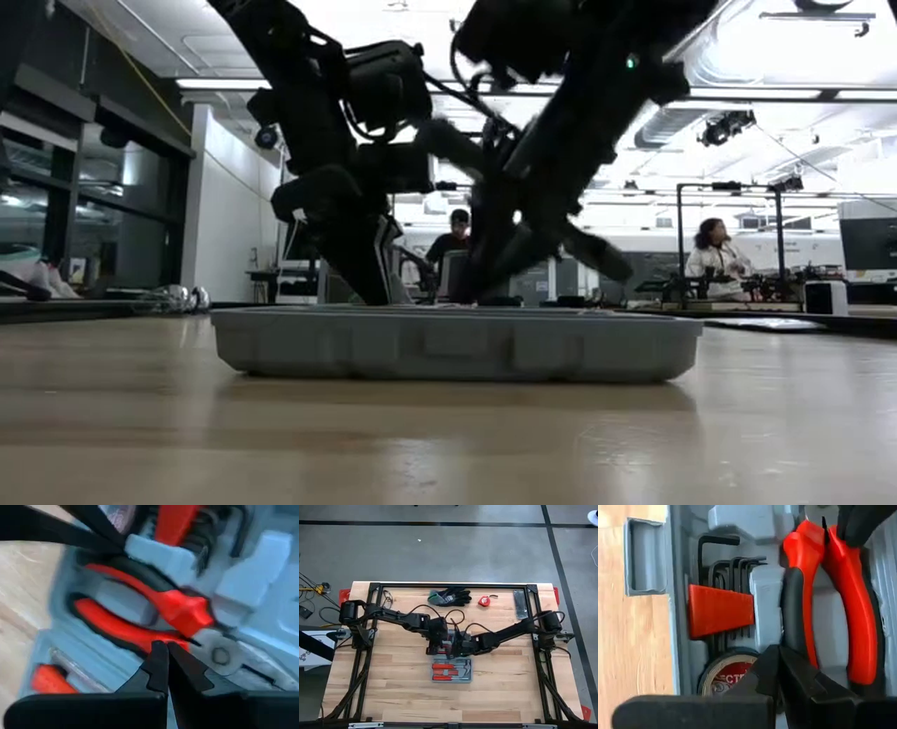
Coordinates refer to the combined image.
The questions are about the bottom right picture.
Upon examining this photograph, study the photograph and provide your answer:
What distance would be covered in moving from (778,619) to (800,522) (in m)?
0.06

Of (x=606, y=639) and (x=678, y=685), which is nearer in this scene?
(x=678, y=685)

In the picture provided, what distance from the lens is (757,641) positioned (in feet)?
0.34

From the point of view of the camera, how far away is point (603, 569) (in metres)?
0.14

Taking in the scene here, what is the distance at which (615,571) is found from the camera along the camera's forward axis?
0.14 metres

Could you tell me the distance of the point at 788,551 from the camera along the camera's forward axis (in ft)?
0.36

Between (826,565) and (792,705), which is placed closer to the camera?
(792,705)

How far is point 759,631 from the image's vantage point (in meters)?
0.10

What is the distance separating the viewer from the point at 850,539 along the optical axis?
0.10m

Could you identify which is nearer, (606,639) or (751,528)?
(751,528)

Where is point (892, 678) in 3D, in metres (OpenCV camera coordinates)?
(0.077, 0.033, 0.102)

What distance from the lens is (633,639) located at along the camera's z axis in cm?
13.1

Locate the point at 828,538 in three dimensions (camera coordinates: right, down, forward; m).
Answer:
(0.044, -0.043, 0.109)

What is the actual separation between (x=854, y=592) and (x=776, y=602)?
1.67 inches

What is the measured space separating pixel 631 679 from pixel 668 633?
0.04m

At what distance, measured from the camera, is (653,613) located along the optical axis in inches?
5.21

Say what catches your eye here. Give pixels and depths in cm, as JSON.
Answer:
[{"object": "pliers", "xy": [856, 598], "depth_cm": 10.3}]

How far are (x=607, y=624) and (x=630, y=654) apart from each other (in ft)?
0.08
